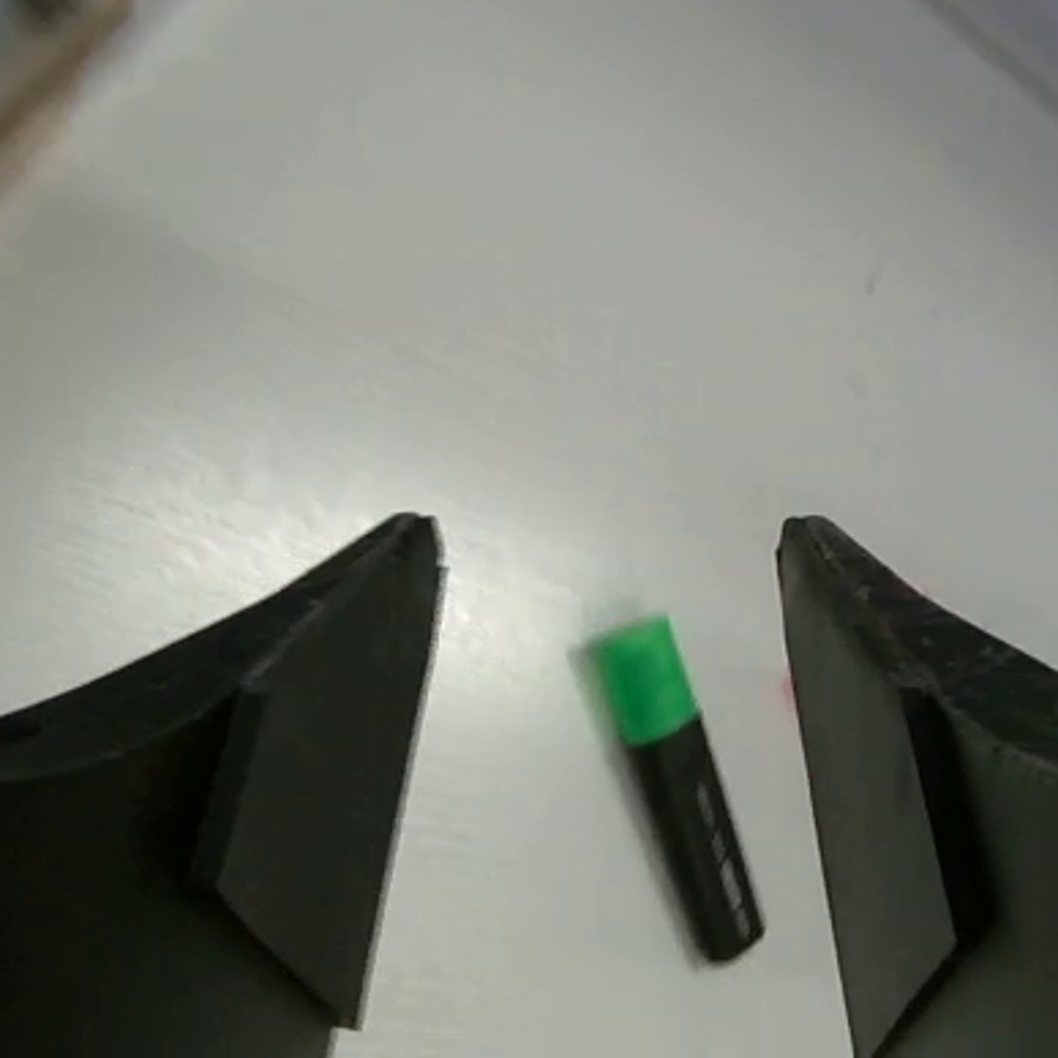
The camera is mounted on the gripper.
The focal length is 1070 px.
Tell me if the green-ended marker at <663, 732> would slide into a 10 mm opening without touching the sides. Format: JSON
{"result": false}
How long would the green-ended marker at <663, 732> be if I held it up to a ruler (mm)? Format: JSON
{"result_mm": 104}
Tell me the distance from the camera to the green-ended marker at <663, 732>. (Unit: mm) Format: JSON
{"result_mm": 321}
